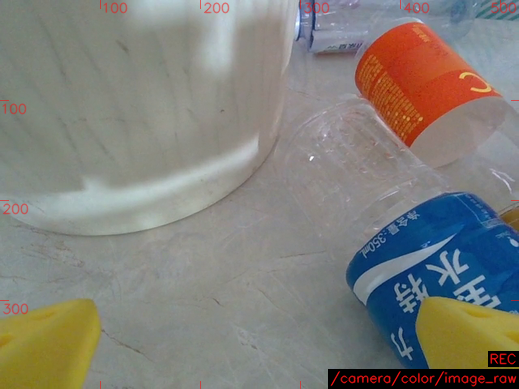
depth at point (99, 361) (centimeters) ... 13.9
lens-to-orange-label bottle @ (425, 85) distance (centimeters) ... 17.6
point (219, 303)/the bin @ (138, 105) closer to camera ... bin @ (138, 105)
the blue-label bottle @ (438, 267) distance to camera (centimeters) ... 10.2
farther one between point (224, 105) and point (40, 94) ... point (224, 105)
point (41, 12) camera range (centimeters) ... 8.6
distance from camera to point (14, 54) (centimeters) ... 9.4
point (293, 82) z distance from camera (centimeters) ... 27.4
